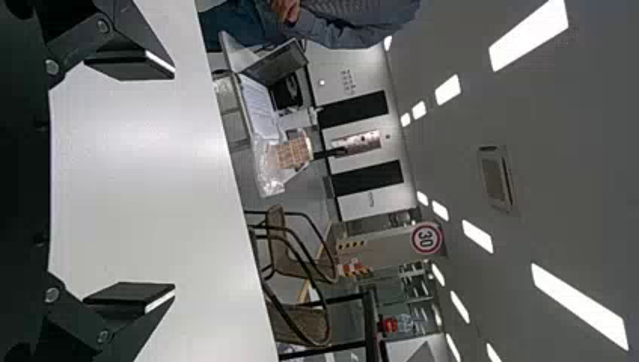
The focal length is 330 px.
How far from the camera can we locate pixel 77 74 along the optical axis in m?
0.310

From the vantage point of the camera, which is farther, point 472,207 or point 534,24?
point 472,207

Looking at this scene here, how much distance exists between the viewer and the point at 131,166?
1.153ft

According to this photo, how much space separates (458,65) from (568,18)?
7.175ft

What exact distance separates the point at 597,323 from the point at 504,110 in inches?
84.35

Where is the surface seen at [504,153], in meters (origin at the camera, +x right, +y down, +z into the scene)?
(2.055, -0.302, 3.730)

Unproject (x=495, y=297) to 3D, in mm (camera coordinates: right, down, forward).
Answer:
(2643, 1838, 5042)

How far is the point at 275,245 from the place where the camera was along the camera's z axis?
6.696 ft

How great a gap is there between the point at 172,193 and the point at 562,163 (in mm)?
3216

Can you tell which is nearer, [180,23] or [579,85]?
[180,23]

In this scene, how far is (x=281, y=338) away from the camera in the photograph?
4.466 feet

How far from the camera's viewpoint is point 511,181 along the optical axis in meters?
3.714

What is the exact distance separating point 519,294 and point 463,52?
322.2 cm

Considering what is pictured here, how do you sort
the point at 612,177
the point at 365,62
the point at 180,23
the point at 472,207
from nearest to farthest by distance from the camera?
the point at 180,23 → the point at 612,177 → the point at 472,207 → the point at 365,62

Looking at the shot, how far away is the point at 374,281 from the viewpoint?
945.4 cm

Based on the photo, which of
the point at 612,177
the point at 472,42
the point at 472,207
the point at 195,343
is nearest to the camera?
the point at 195,343

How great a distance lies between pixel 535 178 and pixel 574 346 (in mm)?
1700

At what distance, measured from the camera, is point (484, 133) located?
414.2cm

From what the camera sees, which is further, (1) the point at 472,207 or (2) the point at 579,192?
(1) the point at 472,207

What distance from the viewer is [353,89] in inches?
341.69

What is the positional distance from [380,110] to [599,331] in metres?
6.791

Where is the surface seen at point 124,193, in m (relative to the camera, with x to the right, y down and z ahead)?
(-0.203, 0.015, 0.329)

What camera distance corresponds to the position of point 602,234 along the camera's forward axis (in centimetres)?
247.7
